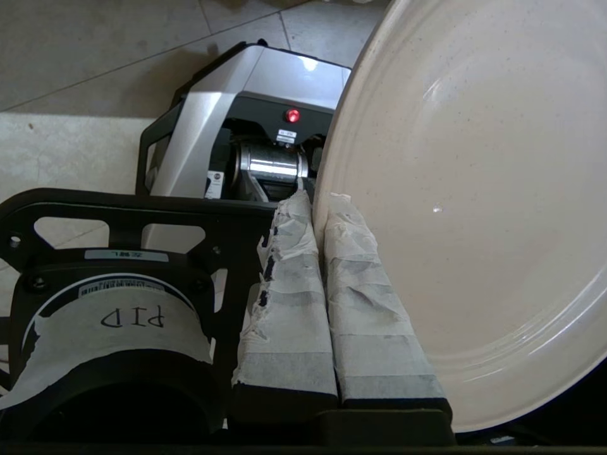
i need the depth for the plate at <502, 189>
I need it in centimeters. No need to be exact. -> Roughly 14 cm.
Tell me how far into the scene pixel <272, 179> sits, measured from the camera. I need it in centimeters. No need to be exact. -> Roughly 94 cm.
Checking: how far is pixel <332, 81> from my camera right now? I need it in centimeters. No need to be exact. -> Roughly 88 cm.
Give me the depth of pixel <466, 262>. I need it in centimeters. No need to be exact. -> Roughly 15 cm.
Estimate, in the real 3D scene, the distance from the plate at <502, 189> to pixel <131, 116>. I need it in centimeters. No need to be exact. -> Roughly 101 cm.
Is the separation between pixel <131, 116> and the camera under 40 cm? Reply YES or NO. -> NO.
